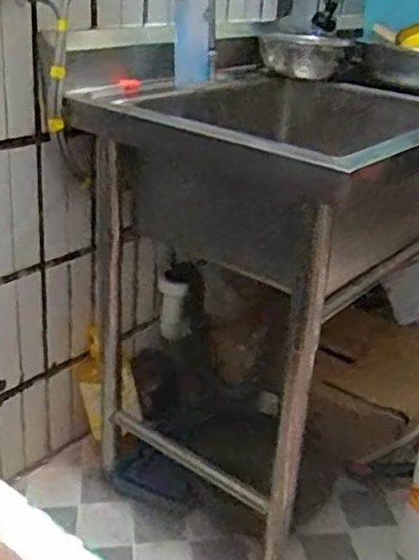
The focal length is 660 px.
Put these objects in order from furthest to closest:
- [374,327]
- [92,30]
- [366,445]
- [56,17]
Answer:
[374,327], [366,445], [92,30], [56,17]

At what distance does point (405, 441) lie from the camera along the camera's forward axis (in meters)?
1.362

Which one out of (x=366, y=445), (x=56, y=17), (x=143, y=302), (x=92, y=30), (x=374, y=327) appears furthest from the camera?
(x=374, y=327)

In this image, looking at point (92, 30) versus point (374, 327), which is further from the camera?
point (374, 327)

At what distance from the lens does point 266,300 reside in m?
1.634

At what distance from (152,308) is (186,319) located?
0.299ft

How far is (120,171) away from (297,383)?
49.4cm

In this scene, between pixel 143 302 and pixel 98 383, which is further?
pixel 143 302

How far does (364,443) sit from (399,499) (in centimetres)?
15.0

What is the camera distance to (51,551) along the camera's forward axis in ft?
1.078

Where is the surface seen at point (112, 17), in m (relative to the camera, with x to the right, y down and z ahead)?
(-0.184, -0.500, 1.258)

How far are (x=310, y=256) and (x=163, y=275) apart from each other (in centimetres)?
68.9

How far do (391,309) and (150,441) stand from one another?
853mm

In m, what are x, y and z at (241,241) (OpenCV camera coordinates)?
(0.053, -0.064, 1.108)

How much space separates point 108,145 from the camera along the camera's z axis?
119.0 centimetres

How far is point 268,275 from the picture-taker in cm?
107.5

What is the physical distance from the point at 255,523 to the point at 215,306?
597 millimetres

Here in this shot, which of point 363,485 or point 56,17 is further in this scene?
point 363,485

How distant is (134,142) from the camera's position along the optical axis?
1.177m

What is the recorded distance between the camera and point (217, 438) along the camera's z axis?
152.6 centimetres

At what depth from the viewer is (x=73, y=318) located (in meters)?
1.474

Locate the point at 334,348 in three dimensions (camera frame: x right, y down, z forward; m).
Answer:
(0.306, 0.167, 1.630)

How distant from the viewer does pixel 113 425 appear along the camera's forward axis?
4.659ft
